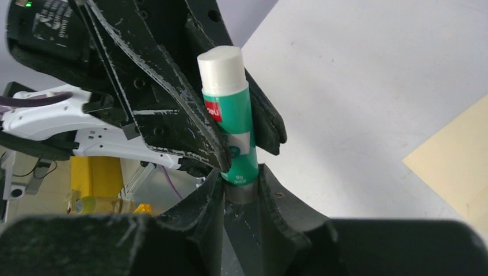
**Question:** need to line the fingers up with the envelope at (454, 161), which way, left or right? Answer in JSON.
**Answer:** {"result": "right"}

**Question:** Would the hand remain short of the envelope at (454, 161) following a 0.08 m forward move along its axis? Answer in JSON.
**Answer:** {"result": true}

